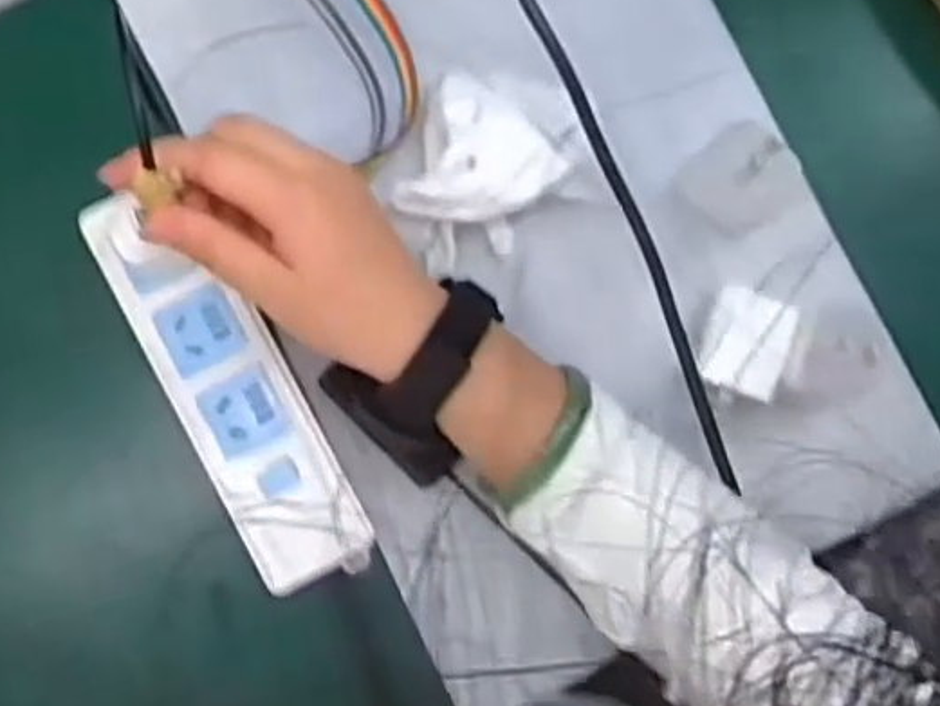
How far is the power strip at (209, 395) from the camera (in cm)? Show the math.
Endpoints: (130, 196), (329, 574)
Physical size ~ 19.3 cm
Apparent size = sqrt((329 - 130)**2 + (574 - 196)**2) = 427 px
Focal length ~ 1110 px
Depth = focal length * physical size / apparent size = 1110 * 19.3 / 427 = 50.2 cm
